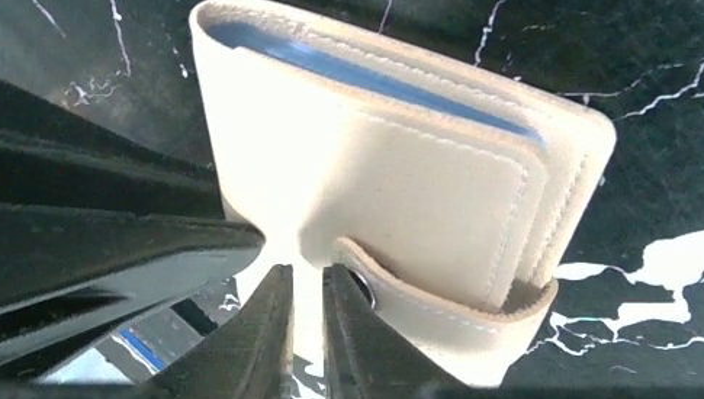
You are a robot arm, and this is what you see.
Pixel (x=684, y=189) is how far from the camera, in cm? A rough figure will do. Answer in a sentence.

I'd estimate 11 cm.

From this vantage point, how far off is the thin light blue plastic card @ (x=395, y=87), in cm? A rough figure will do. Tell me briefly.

Around 12 cm.

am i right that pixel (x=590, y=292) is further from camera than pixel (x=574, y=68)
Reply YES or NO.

YES.

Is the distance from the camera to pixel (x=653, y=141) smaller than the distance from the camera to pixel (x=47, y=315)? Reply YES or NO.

YES.

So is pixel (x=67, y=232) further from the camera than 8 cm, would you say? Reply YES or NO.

YES.

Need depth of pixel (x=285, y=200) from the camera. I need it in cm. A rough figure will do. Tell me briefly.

15 cm from the camera.

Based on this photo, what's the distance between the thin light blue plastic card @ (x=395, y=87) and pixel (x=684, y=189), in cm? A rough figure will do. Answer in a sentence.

The distance is about 5 cm.

